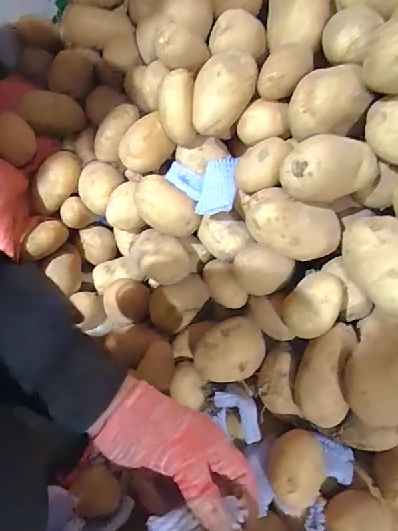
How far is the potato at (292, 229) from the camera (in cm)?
52.5
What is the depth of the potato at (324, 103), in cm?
50.0
